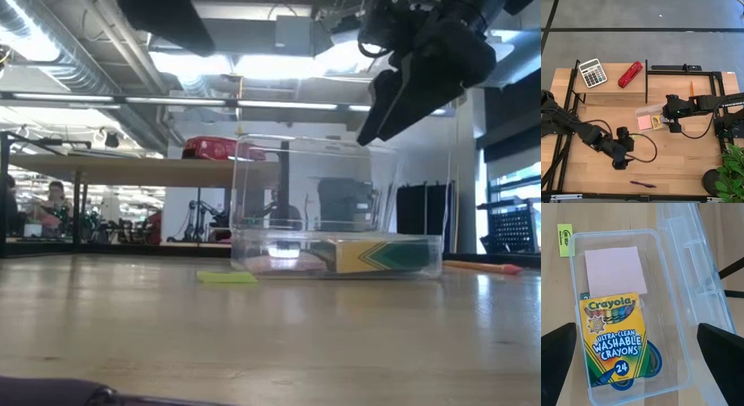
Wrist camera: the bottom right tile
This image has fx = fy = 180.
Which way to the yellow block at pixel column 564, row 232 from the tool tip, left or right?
left

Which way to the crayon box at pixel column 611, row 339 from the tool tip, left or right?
left

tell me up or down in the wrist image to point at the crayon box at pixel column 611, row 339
Shift down.

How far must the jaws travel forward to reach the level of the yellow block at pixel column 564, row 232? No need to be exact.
About 193 millimetres.

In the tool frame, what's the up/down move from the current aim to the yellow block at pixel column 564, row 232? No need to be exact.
Moving 61 millimetres up aligns it.

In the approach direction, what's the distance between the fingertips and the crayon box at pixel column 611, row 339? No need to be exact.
Around 83 millimetres forward.

